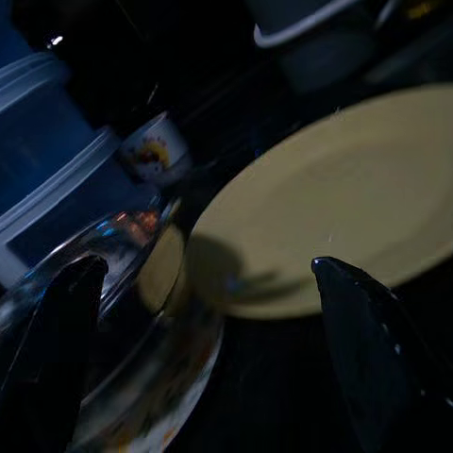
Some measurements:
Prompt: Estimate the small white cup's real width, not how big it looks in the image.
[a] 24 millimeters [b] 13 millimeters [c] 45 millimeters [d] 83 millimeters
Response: d

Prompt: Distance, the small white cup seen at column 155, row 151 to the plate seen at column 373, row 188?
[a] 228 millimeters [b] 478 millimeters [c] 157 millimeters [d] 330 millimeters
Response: d

